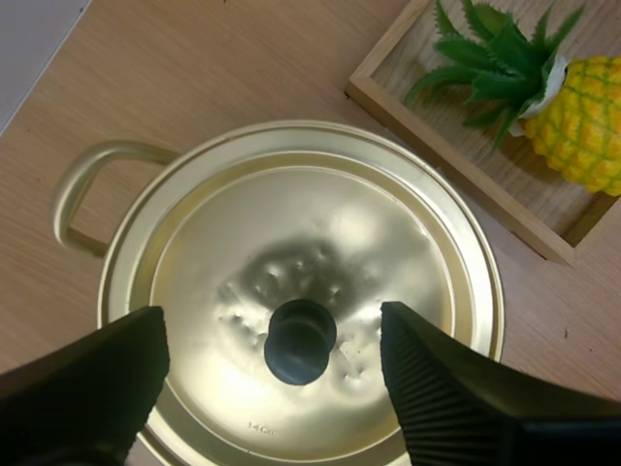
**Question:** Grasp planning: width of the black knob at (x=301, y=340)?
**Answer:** 2.3 cm.

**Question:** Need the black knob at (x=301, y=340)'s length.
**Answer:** 3.3 cm.

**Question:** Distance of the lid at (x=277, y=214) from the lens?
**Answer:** 16.0 cm.

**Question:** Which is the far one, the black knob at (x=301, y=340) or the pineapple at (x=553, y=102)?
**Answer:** The pineapple.

